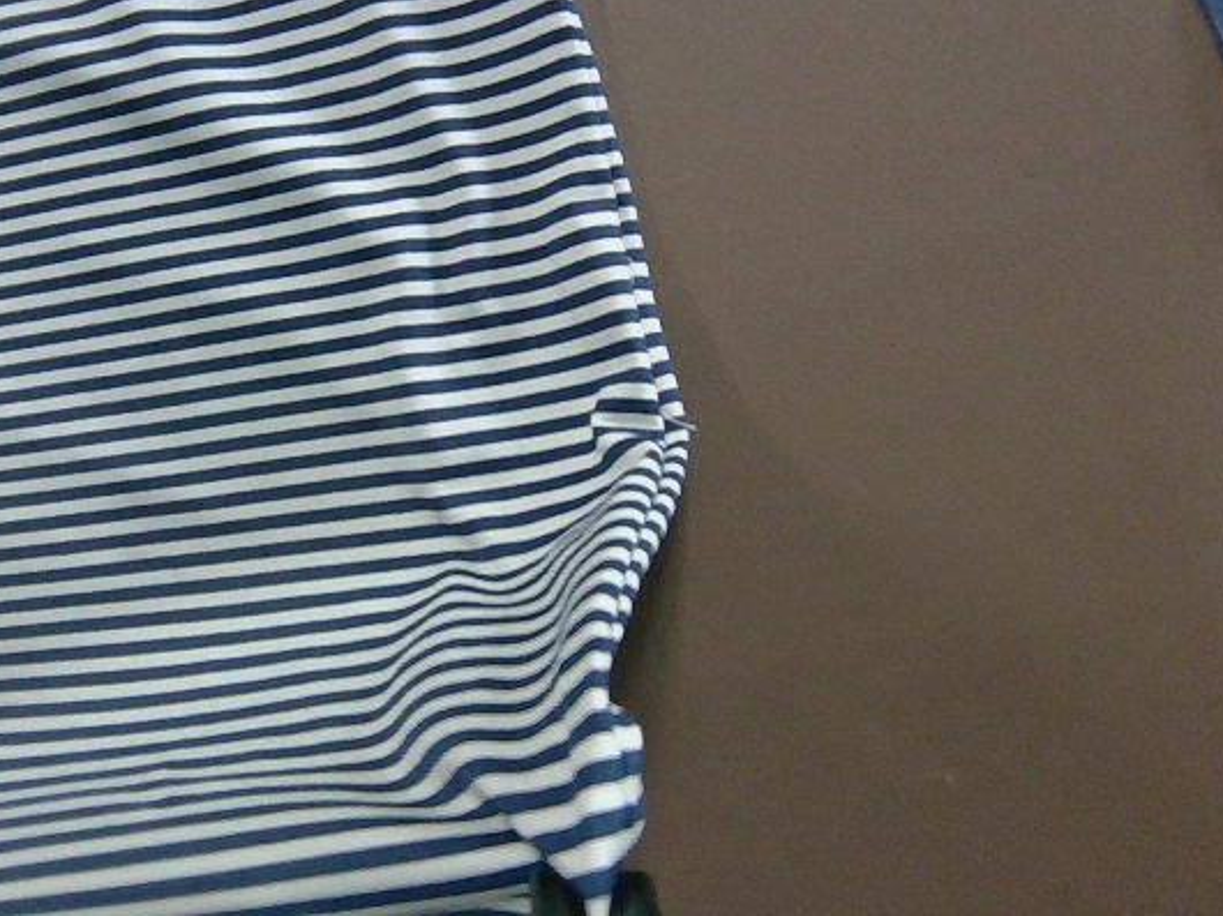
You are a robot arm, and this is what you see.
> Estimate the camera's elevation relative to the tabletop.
0.234 meters
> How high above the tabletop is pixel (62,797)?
0.020 meters
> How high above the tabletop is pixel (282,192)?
0.000 meters
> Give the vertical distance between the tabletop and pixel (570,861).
0.079 meters
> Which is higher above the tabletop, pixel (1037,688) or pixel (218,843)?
Pixel (218,843)
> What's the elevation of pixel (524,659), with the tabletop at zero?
0.034 meters
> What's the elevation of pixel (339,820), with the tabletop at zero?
0.041 meters
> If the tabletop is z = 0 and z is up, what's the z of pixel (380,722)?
0.022 meters
